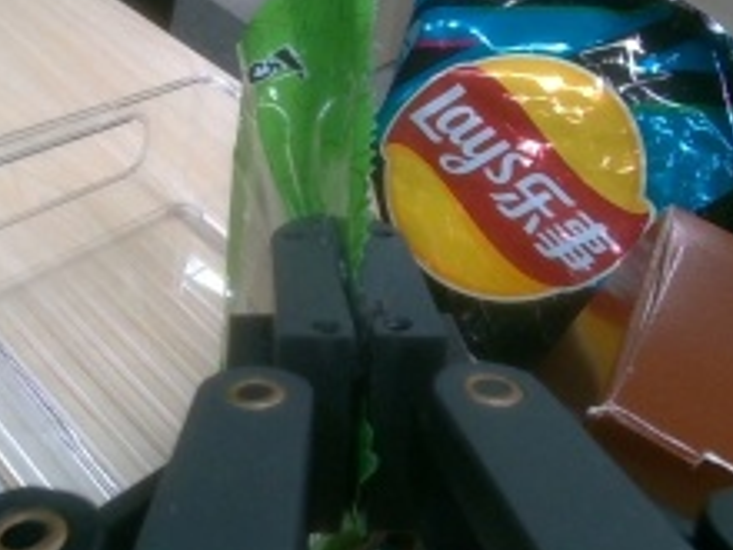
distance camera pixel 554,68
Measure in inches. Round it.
7

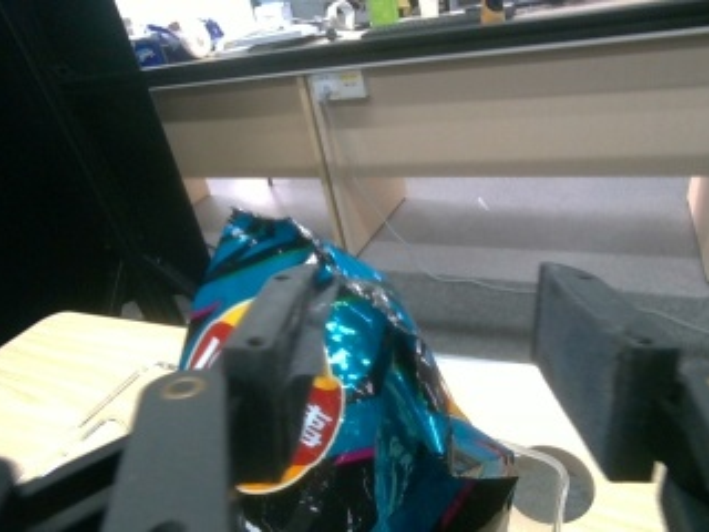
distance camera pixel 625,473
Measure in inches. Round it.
3

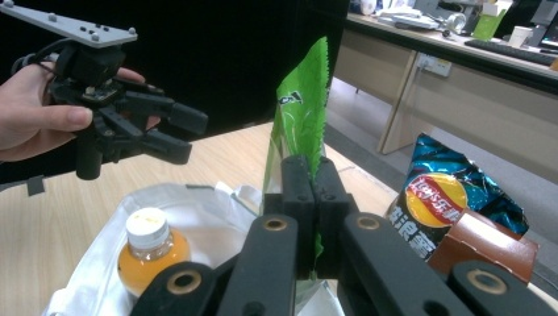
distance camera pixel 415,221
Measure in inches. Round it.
12

